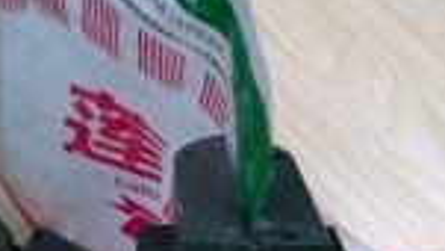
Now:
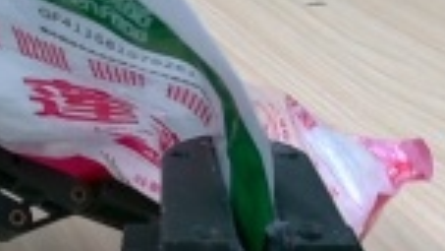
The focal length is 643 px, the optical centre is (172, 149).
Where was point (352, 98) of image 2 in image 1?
out of view
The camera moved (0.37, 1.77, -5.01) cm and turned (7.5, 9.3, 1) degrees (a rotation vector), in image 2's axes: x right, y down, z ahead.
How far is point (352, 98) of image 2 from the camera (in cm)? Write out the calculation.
Match in image 1: out of view, so can't triangulate
Depth: about 38.8 cm
